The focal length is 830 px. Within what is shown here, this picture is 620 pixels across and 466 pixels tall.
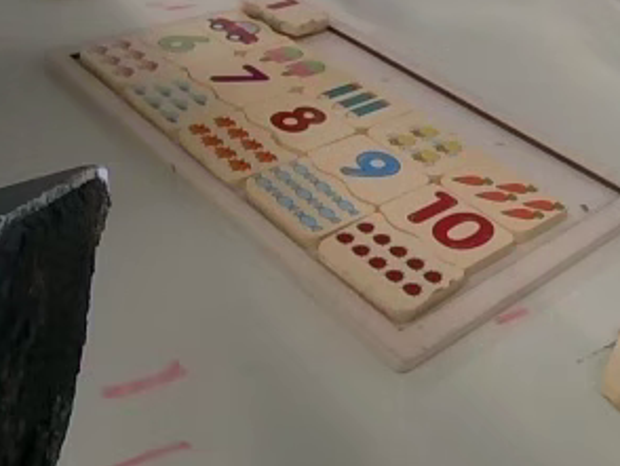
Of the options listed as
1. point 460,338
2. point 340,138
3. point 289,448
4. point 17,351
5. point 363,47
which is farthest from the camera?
point 363,47

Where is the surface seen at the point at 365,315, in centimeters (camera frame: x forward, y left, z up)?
(22.7, -1.5, -2.2)

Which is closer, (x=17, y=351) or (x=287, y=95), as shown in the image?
(x=17, y=351)

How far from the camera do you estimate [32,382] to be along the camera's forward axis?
0.08 metres

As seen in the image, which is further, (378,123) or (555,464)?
(378,123)

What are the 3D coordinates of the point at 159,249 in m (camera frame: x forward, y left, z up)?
(0.242, 0.044, -0.005)

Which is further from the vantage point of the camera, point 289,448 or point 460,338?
point 460,338

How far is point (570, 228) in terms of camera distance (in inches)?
10.44

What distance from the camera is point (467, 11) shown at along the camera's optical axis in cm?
40.4

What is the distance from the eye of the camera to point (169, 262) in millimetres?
238

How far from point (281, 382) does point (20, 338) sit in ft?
0.44

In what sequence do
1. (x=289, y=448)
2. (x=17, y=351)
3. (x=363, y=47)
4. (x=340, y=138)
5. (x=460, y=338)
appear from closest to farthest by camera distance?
(x=17, y=351)
(x=289, y=448)
(x=460, y=338)
(x=340, y=138)
(x=363, y=47)

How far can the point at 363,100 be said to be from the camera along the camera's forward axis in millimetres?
315

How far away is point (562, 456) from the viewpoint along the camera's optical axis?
0.644 feet

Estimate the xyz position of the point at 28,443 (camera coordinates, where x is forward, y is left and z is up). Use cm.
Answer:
(7.9, 2.6, -1.9)

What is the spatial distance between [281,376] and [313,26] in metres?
0.20

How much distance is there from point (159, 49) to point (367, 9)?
0.12 metres

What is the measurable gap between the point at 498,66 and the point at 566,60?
1.39 inches

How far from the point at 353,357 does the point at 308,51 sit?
0.547 feet

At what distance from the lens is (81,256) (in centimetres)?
9.6

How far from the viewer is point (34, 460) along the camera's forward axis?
0.264ft

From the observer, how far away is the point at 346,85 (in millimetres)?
323
